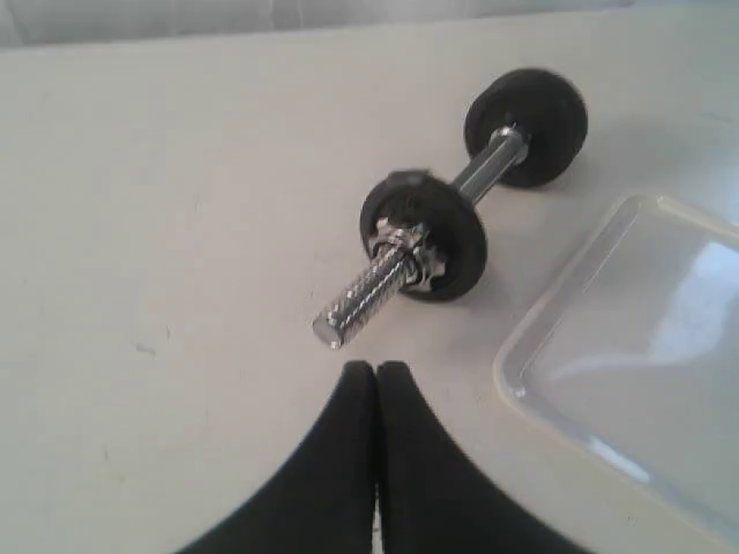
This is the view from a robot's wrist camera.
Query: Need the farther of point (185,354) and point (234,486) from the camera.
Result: Point (185,354)
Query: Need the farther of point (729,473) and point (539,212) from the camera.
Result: Point (539,212)
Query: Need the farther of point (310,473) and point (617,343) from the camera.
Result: Point (617,343)
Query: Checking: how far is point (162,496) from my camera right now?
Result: Roughly 285 mm
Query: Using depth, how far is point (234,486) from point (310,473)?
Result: Roughly 240 mm
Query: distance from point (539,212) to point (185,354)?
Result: Roughly 296 mm
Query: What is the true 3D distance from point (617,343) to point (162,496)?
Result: Roughly 285 mm
